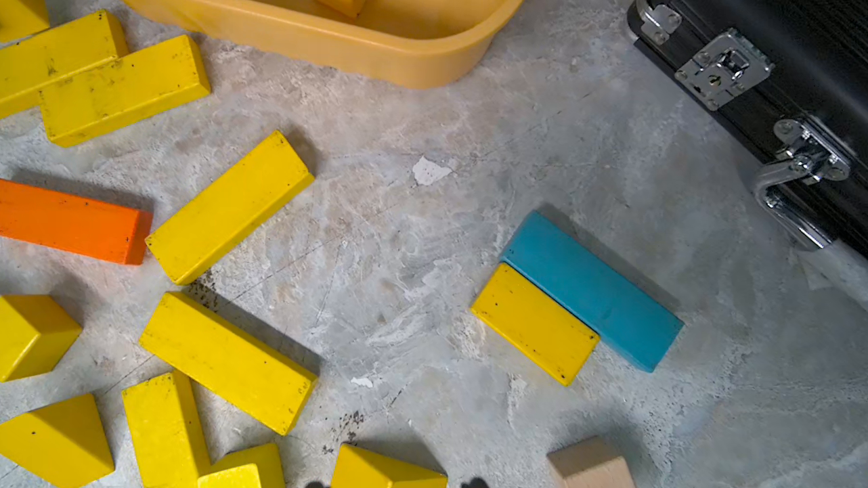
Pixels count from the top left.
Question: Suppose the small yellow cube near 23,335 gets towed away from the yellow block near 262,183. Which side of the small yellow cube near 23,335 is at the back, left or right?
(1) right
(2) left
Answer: 1

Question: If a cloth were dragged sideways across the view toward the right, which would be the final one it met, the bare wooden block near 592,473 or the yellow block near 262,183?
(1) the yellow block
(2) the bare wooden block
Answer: 2

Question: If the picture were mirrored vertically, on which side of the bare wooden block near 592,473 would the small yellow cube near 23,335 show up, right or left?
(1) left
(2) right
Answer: 1

